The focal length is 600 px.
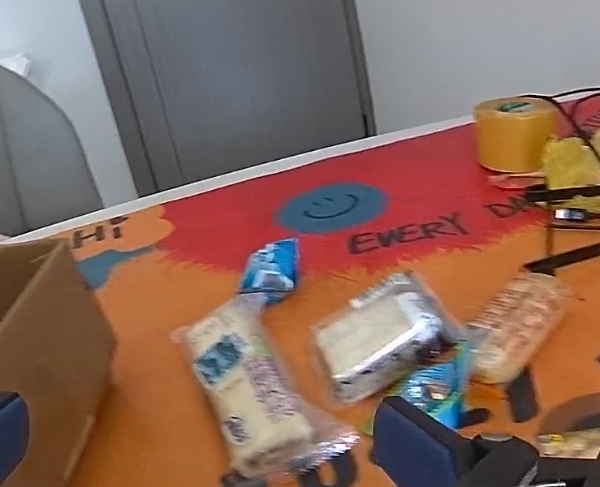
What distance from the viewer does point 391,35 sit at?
1.77 m

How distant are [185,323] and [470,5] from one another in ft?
3.73

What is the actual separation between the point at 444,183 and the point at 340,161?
0.13 m

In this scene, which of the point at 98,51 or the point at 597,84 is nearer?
the point at 597,84

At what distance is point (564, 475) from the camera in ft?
0.29

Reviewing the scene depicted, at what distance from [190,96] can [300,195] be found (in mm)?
1534

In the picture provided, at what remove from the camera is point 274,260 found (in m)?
0.41

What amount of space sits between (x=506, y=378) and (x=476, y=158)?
1.034 feet

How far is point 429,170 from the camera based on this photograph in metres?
0.56

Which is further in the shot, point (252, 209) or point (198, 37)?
point (198, 37)

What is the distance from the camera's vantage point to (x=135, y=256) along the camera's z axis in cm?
50.6

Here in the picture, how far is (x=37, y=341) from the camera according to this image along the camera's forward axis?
26.3 cm

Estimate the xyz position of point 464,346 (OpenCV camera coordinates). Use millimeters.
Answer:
(80, 49, 284)

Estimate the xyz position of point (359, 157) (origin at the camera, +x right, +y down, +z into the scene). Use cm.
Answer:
(6.2, -8.8, 61.6)

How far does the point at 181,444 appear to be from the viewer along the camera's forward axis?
306 mm

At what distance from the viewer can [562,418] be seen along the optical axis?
27.8 centimetres

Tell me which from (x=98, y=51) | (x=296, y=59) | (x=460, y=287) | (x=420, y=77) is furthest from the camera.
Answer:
(x=296, y=59)
